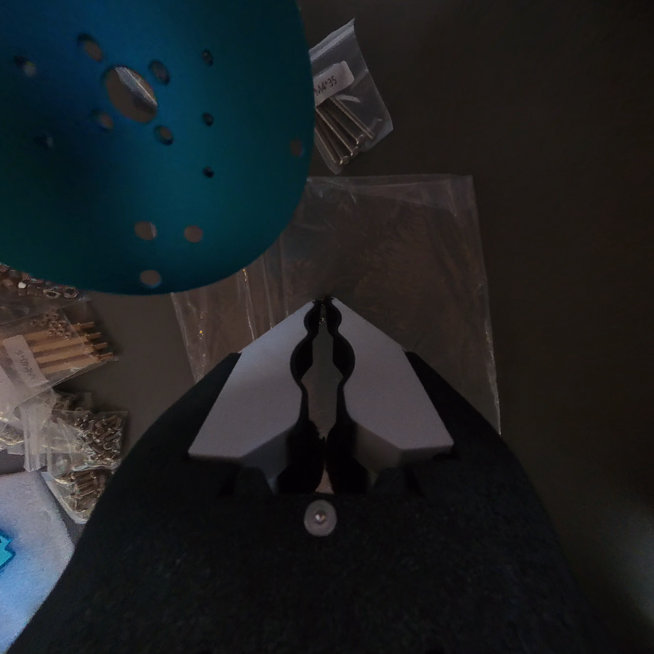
depth of the point at 342,21 (cm): 13
3D dist the point at 80,118 to the point at 208,457 (cm): 7
farther from viewpoint the point at 403,71 vs the point at 606,557: point at 606,557
viewer distance to the point at 80,118 (cm): 5
the point at 274,502 camera range (cm): 5
